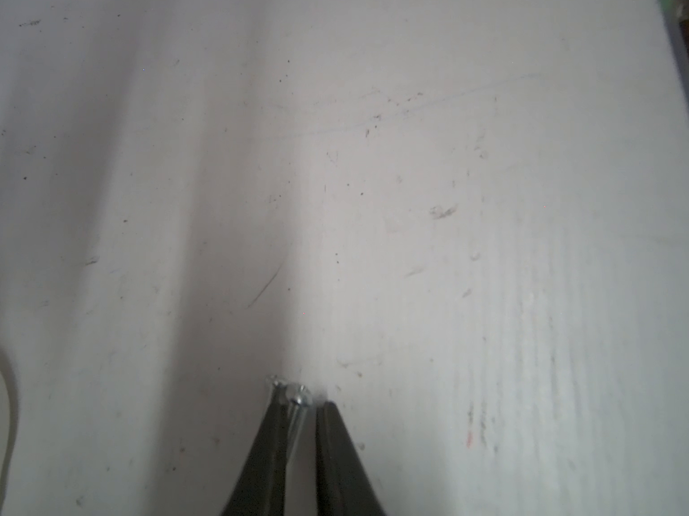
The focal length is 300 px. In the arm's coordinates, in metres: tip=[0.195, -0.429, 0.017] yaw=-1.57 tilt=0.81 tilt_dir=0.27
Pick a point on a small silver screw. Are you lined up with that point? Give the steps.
Small silver screw: pixel (294, 397)
Spot straight below the gripper: (309, 408)
Error right in the picture ≈ -0.005 m
Error up in the picture ≈ 0.003 m
Picture right, in the arm's axes = (cos(yaw), sin(yaw)) = (cos(-1.57), sin(-1.57)) = (0.001, -1.000)
Picture up, in the arm's axes = (-sin(yaw), cos(yaw)) = (1.000, 0.001)
Move = error right × picture right + error up × picture up = -0.005 × (0.001, -1.000) + 0.003 × (1.000, 0.001) = (0.003, 0.005) m
Target = tip + move = (0.195, -0.429) + (0.003, 0.005) = (0.198, -0.424) m
Distance to move = √(0.003² + 0.005²) = 0.006 m
Lined up (within 0.02 m)? 0.006 < 0.02, so yes
